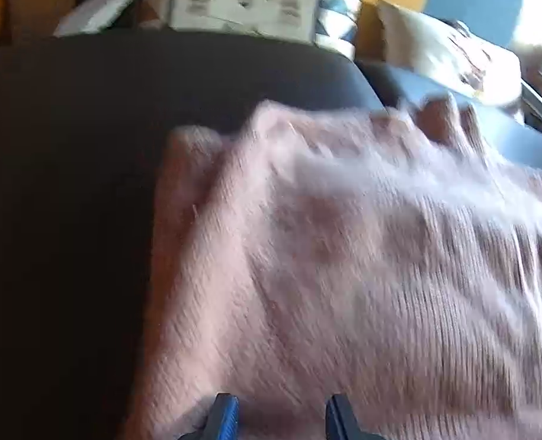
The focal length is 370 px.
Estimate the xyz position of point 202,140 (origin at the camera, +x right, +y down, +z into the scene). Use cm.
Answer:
(-3.7, -4.4, 19.2)

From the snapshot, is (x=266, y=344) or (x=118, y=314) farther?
(x=118, y=314)

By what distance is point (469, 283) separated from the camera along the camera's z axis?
15.4 centimetres

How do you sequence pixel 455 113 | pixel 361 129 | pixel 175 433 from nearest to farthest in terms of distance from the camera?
pixel 175 433 < pixel 361 129 < pixel 455 113

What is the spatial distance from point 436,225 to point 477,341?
0.208ft

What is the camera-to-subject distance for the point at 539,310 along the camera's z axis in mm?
150

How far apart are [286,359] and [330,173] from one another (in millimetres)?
110

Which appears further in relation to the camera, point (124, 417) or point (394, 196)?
point (394, 196)

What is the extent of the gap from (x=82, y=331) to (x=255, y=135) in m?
0.136

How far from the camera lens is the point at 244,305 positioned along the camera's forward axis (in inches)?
5.33

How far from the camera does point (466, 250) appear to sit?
0.545 feet

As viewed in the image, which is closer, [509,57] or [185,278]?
[185,278]

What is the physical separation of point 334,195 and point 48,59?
375 millimetres

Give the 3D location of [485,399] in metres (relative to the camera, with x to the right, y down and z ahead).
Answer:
(0.089, 0.069, 0.117)

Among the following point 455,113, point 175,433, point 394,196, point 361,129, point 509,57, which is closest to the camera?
point 175,433

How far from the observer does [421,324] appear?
13.3cm

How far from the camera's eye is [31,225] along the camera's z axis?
0.180 meters

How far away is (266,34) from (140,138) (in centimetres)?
63.6

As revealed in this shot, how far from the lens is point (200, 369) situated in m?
0.110

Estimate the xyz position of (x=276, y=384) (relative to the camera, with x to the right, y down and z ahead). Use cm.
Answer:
(0.2, 5.7, 11.7)

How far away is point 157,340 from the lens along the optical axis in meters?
0.114

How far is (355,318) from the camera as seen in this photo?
0.134m

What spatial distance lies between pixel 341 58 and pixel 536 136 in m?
0.379
